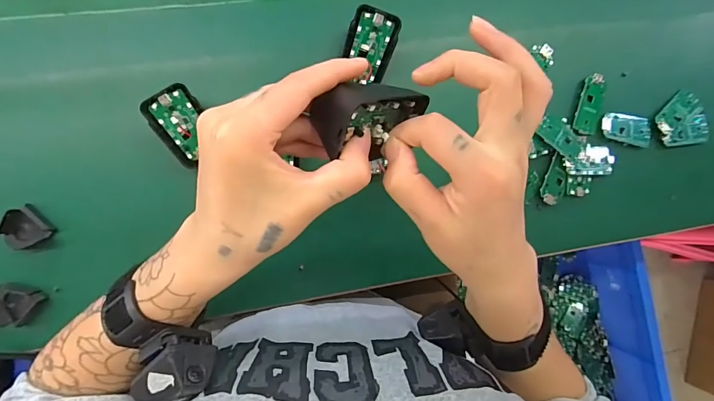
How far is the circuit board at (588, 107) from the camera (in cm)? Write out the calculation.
Edges: (598, 73), (581, 135)
Real size ~ 7.0 cm
Size in the image = sqrt((598 - 581)**2 + (135 - 73)**2) = 64 px
Focal length ~ 400 px
Distance = focal length * real size / size in the image = 400 * 7.0 / 64 = 43.8 cm
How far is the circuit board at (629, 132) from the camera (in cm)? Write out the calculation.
Edges: (601, 124), (651, 134)
Real size ~ 5.7 cm
Size in the image = sqrt((651 - 601)**2 + (134 - 124)**2) = 51 px
Distance = focal length * real size / size in the image = 400 * 5.7 / 51 = 44.7 cm
